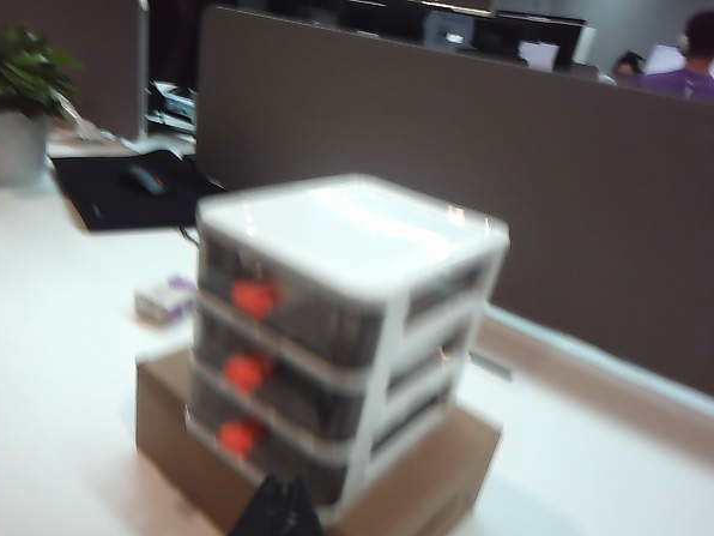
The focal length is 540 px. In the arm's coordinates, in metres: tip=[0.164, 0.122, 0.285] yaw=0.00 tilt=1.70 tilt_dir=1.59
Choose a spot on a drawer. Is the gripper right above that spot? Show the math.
Drawer: at (344, 336)
Going straight down, the gripper lands: below the image
Error right in the image ≈ 0.019 m
Error up in the image ≈ 0.156 m
Image right, in the arm's axes = (cos(yaw), sin(yaw)) = (cos(0.00), sin(0.00)) = (1.000, 0.000)
Image up, in the arm's axes = (-sin(yaw), cos(yaw)) = (0.000, 1.000)
Move = error right * image right + error up * image up = 0.019 * (1.000, 0.000) + 0.156 * (0.000, 1.000) = (0.019, 0.156) m
New position = tip + move = (0.164, 0.122) + (0.019, 0.156) = (0.183, 0.278) m
Length of the move = sqrt(0.019^2 + 0.156^2) = 0.157 m
Lined up (within 0.02 m)? 0.157 >= 0.02, so no
